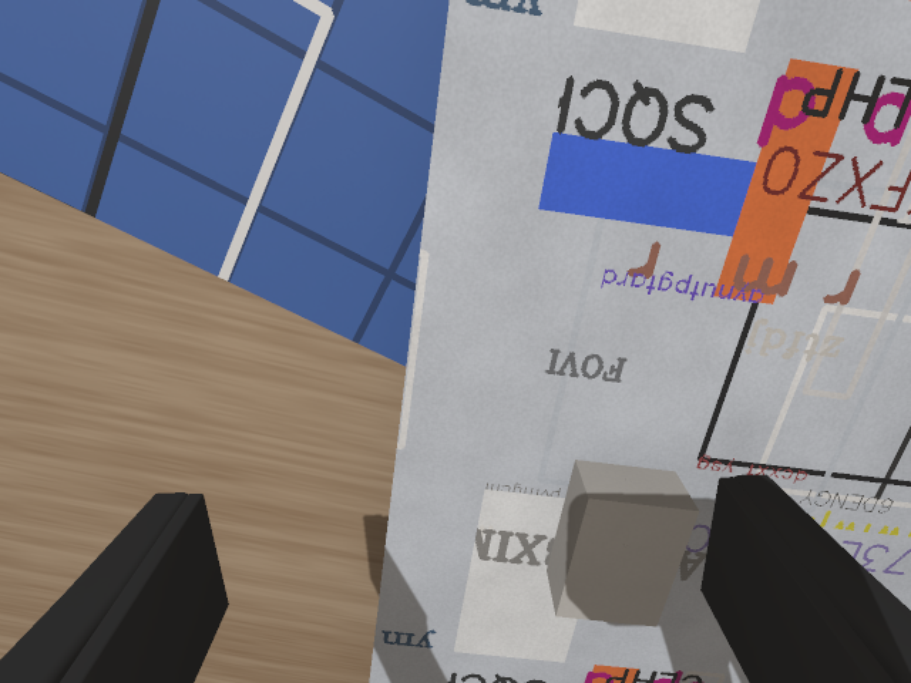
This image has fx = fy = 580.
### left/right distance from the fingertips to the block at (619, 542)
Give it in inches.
Right 1.4 inches

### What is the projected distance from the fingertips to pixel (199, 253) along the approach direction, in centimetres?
5.7 centimetres

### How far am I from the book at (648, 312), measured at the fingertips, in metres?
0.064 metres

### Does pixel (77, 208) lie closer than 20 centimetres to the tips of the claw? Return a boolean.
True

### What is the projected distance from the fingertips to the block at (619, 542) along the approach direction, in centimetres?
2.9 centimetres

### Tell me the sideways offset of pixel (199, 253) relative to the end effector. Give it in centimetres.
Left 6.0 centimetres

